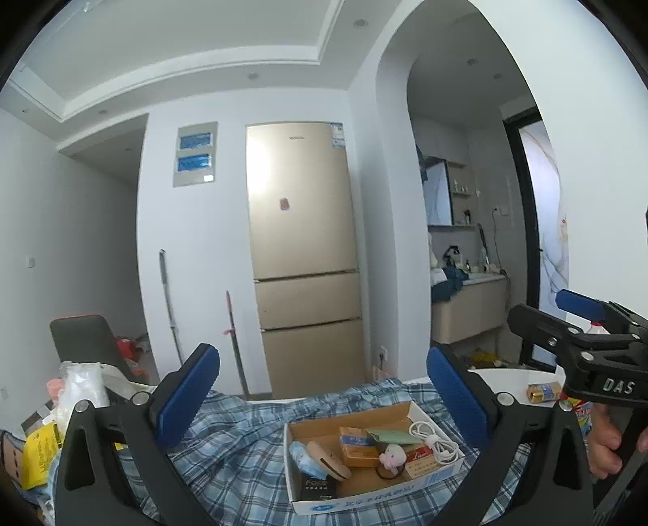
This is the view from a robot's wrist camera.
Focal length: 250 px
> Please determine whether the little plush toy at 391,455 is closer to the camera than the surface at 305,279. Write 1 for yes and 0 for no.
1
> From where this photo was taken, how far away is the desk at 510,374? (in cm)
46.7cm
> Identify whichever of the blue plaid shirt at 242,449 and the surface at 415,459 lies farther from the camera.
the blue plaid shirt at 242,449
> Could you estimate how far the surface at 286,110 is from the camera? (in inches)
63.8in
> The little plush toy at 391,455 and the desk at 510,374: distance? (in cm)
43.0cm
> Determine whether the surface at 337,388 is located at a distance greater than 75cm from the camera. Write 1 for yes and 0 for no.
1
